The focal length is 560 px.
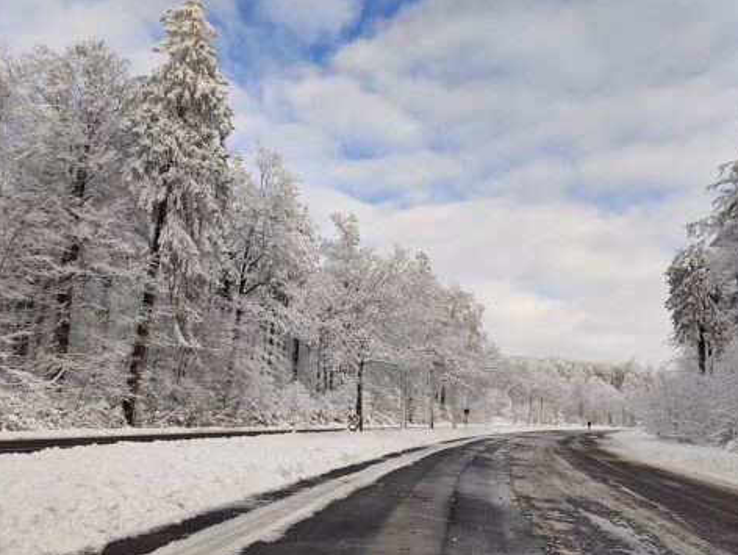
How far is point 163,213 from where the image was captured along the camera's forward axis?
24794mm

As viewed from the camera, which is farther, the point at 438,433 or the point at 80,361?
the point at 438,433

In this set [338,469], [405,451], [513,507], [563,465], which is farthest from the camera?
[405,451]

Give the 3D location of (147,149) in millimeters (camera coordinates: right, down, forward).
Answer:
(-9010, -5220, 23875)

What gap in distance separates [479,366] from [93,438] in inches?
1731

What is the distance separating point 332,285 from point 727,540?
80.4 feet

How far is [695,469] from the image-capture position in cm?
1881

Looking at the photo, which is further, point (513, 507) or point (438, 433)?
point (438, 433)

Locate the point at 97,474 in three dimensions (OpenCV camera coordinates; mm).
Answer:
(-4120, 3009, 8738)

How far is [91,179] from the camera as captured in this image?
24392 millimetres

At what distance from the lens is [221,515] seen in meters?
7.31

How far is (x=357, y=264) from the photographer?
101 ft

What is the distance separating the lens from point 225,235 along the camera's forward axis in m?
30.4

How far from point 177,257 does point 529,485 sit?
17.8 metres

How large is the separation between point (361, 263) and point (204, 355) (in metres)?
10.1

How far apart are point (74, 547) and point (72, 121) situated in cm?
2189

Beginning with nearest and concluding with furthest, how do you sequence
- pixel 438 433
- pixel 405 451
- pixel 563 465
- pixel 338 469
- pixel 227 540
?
pixel 227 540 → pixel 338 469 → pixel 563 465 → pixel 405 451 → pixel 438 433

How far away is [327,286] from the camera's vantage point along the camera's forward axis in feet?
99.5

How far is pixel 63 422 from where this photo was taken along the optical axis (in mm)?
20778

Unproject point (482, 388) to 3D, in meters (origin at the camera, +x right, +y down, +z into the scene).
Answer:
(13.56, 13.27, 66.07)

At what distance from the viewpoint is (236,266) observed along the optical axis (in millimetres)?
33209

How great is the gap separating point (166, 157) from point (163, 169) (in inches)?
24.8

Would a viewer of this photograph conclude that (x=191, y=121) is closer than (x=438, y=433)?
Yes
